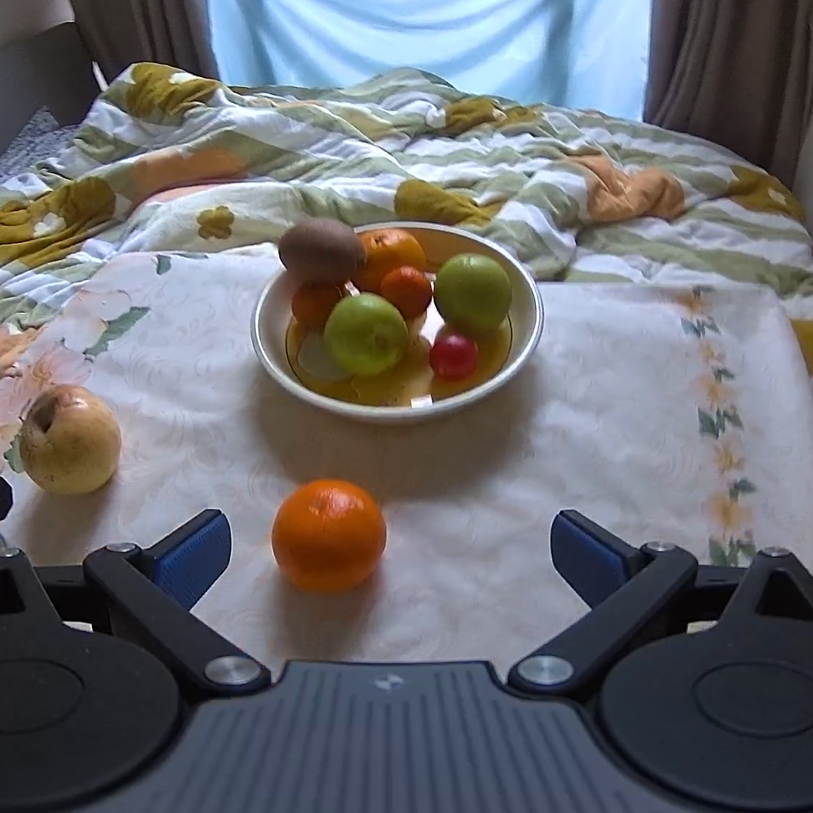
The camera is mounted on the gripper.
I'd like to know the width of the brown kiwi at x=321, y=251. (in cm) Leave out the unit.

5.8

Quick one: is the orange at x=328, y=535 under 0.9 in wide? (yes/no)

no

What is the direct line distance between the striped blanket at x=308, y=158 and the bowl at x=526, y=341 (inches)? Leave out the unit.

29.5

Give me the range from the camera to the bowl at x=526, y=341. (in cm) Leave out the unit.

32.2

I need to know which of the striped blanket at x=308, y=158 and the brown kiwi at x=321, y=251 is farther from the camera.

striped blanket

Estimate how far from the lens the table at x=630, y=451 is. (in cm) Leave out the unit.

29.8

